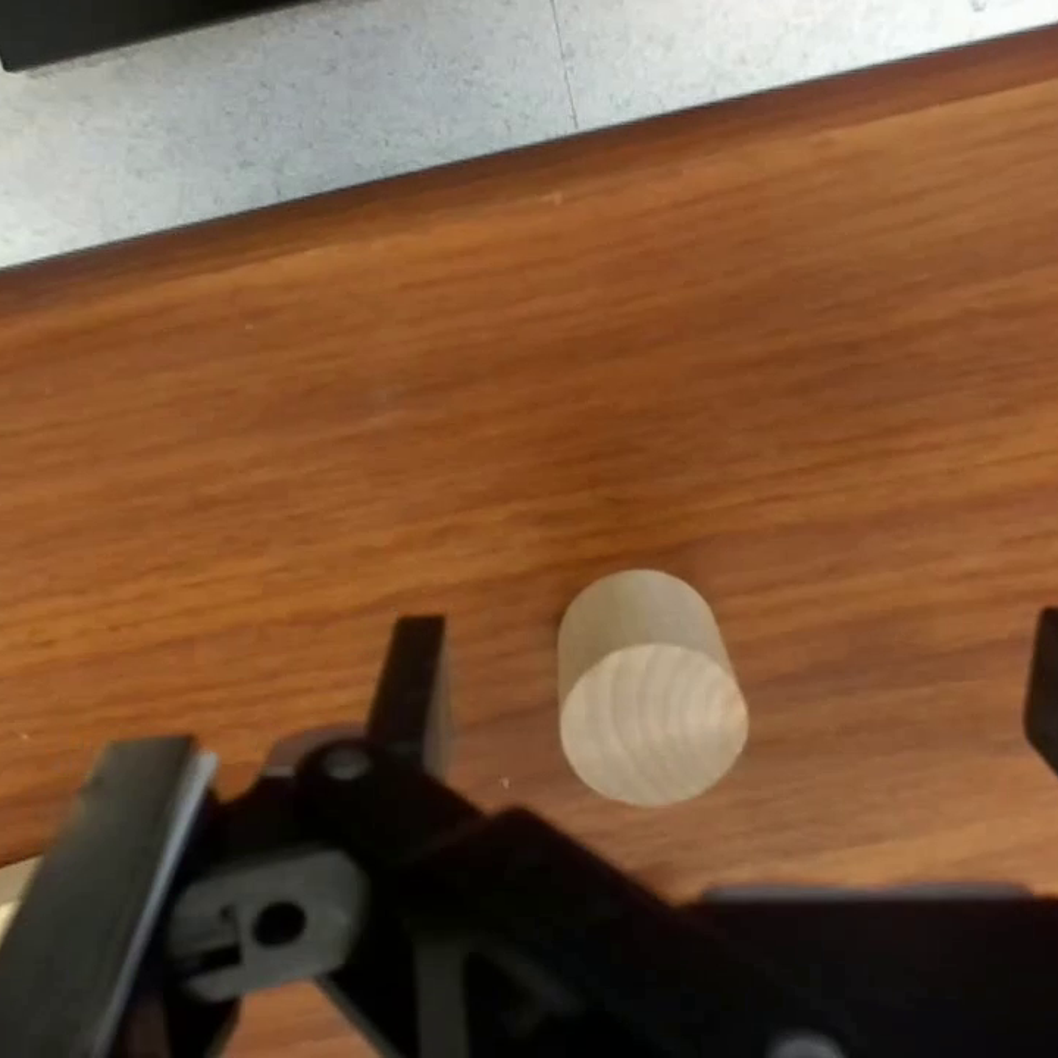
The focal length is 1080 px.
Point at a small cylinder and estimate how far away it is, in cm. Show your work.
Location: (653, 698)
Edge pixels: (558, 720), (729, 657)
Apparent size = √((729 − 558)² + (720 − 657)²) = 182 px
Actual size ≈ 2.7 cm
Distance = focal length × actual size ÷ apparent size = 1080 × 2.7 ÷ 182 = 16.0 cm
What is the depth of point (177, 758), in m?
0.114
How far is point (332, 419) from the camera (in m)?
0.182
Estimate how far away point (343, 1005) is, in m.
0.113
